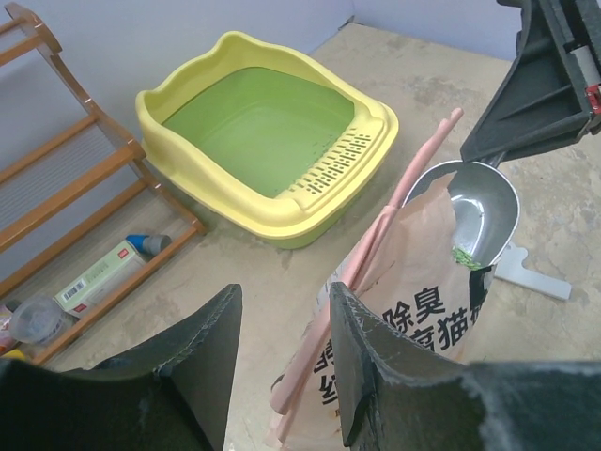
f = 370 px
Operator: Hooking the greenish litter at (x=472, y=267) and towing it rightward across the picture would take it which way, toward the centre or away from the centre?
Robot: Away from the centre.
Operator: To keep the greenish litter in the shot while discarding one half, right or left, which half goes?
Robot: Left.
